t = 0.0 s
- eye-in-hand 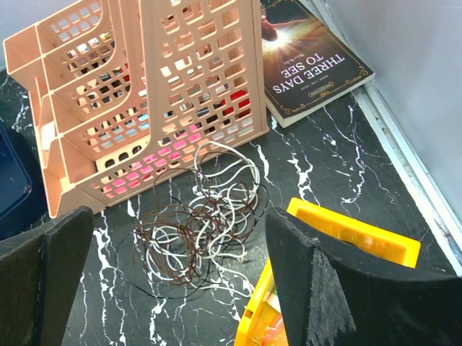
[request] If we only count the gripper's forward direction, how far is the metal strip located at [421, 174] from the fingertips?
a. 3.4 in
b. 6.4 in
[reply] b. 6.4 in
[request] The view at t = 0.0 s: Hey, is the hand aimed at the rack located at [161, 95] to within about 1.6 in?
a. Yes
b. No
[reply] b. No
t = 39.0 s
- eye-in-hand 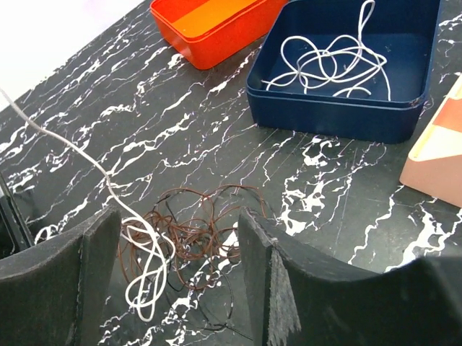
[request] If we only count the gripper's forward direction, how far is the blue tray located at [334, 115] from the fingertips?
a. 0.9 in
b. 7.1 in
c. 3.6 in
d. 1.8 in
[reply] b. 7.1 in
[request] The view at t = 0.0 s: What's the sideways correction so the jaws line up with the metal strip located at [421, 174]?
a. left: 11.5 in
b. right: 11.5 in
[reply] b. right: 11.5 in
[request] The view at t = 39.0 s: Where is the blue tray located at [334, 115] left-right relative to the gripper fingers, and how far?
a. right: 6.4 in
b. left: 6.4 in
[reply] a. right: 6.4 in
